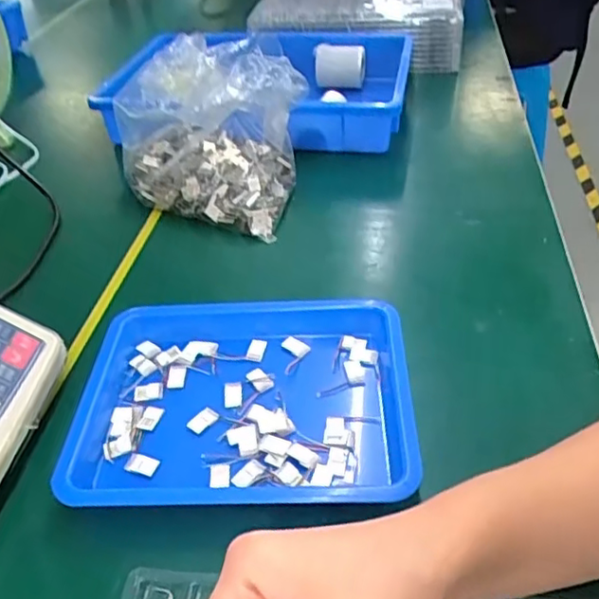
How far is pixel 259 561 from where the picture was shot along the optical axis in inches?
9.23

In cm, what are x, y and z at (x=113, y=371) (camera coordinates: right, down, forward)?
(-13.8, 5.3, 46.4)

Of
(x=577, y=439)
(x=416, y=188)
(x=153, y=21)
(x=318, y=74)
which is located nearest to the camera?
(x=577, y=439)

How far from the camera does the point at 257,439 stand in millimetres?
403

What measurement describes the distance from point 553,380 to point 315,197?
32.6 cm

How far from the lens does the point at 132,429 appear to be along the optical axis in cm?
41.7

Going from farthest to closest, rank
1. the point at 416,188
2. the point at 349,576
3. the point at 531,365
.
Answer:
the point at 416,188 > the point at 531,365 > the point at 349,576

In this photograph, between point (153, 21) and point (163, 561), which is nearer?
point (163, 561)

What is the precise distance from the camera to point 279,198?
61.5 cm

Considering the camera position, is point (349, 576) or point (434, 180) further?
point (434, 180)

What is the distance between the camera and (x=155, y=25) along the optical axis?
5.368ft

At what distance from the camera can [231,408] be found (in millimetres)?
429

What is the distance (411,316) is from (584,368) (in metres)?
0.133

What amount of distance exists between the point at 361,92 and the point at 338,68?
46mm

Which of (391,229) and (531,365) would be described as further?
(391,229)

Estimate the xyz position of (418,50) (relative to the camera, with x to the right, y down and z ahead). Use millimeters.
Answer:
(169, -353, 886)

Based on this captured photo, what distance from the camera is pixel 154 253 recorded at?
639mm

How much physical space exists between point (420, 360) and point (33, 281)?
0.432m

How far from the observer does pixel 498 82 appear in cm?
85.8

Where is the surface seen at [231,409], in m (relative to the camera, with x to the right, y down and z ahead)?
(-0.046, 0.076, 0.427)

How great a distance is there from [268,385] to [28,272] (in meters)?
0.354

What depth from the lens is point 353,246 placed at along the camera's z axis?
60.5cm

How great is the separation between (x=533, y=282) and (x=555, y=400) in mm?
128
